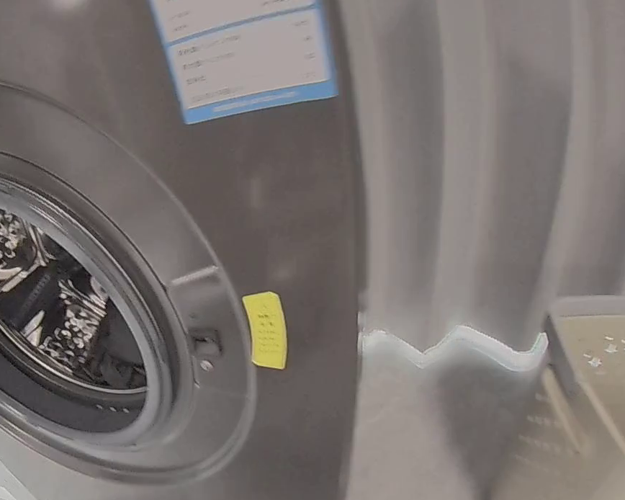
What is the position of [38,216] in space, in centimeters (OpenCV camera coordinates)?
(-16.8, -3.1, 19.9)

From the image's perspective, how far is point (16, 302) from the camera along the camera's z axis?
0.423 meters

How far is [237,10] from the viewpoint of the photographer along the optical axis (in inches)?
5.82

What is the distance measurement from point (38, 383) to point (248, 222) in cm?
39.4

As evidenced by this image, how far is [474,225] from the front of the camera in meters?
0.798

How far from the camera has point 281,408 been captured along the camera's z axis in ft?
0.818

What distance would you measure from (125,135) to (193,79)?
4.5 cm

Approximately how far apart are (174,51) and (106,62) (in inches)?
1.36

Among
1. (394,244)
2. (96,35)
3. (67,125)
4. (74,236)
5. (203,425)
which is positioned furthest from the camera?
(394,244)

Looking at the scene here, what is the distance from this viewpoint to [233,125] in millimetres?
170

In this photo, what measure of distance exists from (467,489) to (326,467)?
458 millimetres

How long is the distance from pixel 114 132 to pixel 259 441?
9.52 inches

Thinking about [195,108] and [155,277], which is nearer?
[195,108]

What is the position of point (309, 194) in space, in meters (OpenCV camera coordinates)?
(-0.001, -0.025, 0.183)

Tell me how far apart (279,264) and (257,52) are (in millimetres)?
101

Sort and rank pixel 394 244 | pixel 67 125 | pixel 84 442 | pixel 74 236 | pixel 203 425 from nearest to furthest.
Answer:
pixel 67 125
pixel 74 236
pixel 203 425
pixel 84 442
pixel 394 244

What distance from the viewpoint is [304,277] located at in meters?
0.202

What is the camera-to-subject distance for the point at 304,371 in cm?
23.1

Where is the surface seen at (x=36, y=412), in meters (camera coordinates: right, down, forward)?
(-0.317, 0.182, 0.327)

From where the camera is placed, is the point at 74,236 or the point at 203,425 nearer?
the point at 74,236

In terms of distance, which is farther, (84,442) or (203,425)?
(84,442)

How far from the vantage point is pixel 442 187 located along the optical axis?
758 mm

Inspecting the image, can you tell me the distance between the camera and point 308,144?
0.565ft
